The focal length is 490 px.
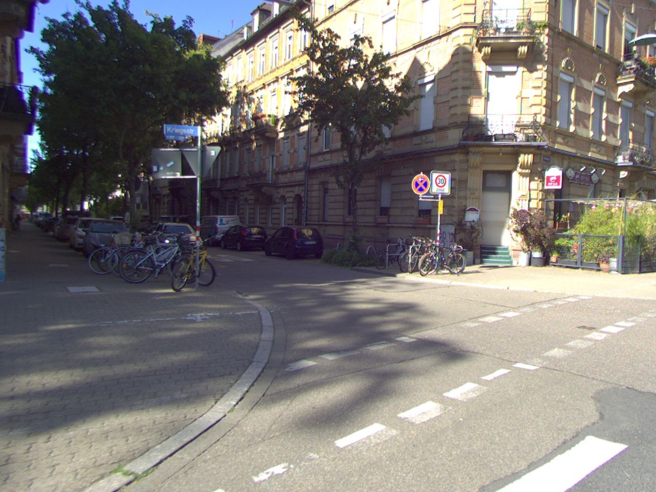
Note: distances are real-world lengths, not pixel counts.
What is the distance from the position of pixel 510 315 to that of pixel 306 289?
478 cm

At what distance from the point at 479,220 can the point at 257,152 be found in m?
21.6

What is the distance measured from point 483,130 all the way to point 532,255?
4.84 metres

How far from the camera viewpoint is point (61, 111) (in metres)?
25.5

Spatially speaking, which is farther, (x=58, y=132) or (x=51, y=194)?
(x=51, y=194)

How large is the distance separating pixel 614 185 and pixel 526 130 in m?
6.70

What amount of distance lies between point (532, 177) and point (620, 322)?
11.5m

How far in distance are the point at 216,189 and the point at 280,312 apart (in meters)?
35.2

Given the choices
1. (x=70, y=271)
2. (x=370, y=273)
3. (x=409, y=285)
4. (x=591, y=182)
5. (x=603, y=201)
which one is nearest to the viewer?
(x=409, y=285)

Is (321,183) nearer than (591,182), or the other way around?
(591,182)

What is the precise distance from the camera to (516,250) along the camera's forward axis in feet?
59.8

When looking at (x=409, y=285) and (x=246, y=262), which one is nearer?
(x=409, y=285)

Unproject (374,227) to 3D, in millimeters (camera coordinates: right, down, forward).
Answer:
(2254, -848, 23589)

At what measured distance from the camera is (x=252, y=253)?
2540cm

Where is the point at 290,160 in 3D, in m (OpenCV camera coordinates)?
(-2.38, -5.29, 31.44)

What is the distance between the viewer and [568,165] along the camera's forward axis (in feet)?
59.5

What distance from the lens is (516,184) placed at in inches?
722

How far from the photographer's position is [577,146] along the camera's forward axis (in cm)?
1956

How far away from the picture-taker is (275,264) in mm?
18579

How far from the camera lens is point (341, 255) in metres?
18.4

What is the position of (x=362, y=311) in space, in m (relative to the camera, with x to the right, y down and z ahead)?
(0.61, 1.10, 8.63)

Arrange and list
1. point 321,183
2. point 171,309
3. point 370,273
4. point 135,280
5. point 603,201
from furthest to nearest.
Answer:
point 321,183 > point 603,201 > point 370,273 > point 135,280 > point 171,309

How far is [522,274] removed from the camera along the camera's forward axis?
49.8ft
